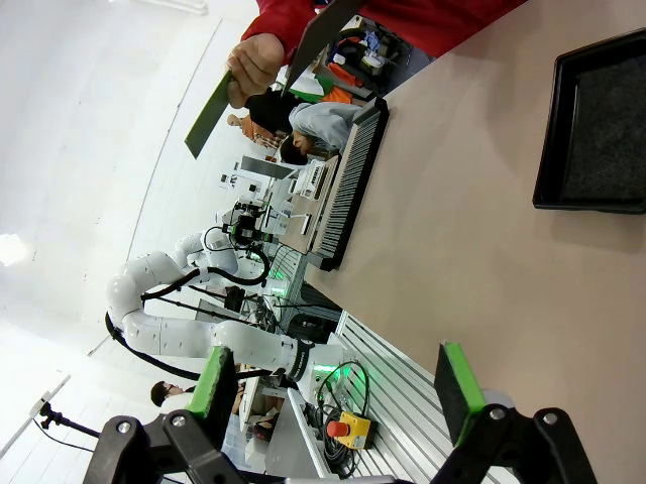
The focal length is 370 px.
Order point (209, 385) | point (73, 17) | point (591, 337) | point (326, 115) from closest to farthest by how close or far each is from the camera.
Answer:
point (209, 385)
point (591, 337)
point (326, 115)
point (73, 17)

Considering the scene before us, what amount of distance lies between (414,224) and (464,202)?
0.451 ft

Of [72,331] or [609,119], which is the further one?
[72,331]

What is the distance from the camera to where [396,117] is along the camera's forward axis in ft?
2.81

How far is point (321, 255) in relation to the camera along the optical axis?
98.3cm

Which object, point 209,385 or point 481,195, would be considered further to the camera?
point 481,195

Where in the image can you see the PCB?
(209, 114)

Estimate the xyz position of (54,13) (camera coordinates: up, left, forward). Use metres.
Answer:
(3.746, 4.262, 3.589)

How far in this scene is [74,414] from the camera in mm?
2606

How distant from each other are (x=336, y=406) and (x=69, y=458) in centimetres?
269.9

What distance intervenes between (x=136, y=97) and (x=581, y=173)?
5.32m

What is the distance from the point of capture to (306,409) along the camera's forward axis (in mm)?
1111

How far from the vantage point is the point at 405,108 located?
2.667 feet

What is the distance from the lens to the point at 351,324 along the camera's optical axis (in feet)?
3.57

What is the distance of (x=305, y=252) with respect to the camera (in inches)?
82.63

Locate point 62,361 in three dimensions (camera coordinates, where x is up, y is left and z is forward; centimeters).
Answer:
(-129.7, 306.6, 330.6)

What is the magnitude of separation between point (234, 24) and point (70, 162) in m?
3.08

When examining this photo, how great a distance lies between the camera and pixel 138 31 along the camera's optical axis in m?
4.08
